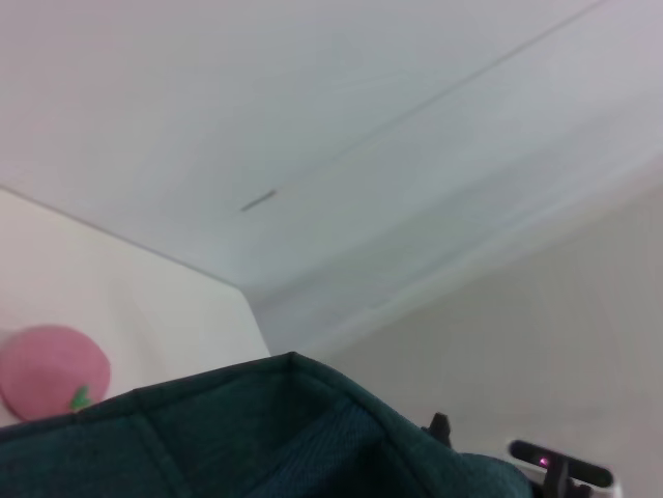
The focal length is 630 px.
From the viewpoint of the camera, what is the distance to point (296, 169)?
2.058 feet

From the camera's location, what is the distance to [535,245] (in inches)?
54.43

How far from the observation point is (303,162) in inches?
24.27

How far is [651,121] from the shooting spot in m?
0.938

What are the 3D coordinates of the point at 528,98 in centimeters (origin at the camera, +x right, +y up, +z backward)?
(22.2, 16.8, -69.4)

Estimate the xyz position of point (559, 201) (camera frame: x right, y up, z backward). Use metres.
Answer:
(0.420, 0.089, -1.135)

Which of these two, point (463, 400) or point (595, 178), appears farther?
point (463, 400)

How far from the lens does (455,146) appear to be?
28.79 inches

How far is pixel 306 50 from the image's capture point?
464 millimetres

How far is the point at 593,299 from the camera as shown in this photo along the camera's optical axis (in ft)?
4.599

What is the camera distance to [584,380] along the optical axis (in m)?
1.403

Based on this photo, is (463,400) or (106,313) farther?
(463,400)

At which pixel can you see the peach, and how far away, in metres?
[47,367], 0.406 metres

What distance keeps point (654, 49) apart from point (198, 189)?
52.7 cm

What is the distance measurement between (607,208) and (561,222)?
12.6cm

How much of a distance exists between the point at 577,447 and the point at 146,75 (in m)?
1.317

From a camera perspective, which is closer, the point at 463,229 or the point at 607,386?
the point at 463,229

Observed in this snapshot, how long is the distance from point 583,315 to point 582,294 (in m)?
0.048
